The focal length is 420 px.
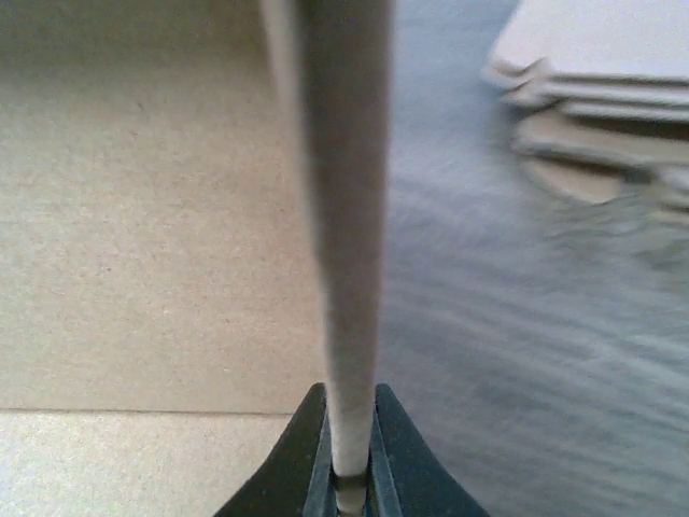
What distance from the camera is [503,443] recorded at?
0.155m

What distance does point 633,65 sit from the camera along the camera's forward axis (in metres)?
0.229

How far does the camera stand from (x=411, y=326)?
0.193 metres

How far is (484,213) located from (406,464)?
188mm

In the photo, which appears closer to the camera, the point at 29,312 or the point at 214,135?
the point at 214,135

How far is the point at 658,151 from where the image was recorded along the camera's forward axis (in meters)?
0.209

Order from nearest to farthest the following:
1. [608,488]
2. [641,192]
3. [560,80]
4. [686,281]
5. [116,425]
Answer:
[116,425] → [608,488] → [686,281] → [641,192] → [560,80]

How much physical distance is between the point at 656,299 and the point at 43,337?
0.219 m

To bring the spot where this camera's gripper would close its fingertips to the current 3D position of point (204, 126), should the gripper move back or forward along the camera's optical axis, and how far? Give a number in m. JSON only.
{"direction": "back", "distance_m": 0.027}

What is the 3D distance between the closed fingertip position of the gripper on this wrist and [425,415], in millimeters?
84

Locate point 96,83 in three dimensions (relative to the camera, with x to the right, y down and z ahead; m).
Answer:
(-0.038, -0.027, 0.065)

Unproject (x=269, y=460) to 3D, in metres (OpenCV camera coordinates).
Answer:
(-0.011, 0.030, 0.062)

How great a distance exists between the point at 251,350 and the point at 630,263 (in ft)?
0.594

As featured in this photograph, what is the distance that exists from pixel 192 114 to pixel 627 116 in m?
0.219

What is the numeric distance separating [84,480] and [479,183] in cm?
22.2

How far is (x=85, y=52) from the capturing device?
63mm

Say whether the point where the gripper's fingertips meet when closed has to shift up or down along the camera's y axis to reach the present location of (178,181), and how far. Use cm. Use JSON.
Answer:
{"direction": "up", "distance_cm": 4.8}

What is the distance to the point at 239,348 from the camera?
3.77 inches

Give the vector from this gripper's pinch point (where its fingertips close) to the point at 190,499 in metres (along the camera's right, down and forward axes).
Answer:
(-0.040, 0.027, 0.010)

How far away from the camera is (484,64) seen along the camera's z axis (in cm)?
32.2

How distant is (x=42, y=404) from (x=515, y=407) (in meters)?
0.157

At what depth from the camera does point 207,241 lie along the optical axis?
8.0cm

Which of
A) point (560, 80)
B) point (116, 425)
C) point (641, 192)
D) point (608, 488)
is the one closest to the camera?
point (116, 425)

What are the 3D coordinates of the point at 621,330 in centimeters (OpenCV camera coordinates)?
(11.6, 3.0, 17.2)

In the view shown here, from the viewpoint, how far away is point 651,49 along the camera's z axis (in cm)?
23.7

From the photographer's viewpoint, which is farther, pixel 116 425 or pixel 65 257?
pixel 116 425
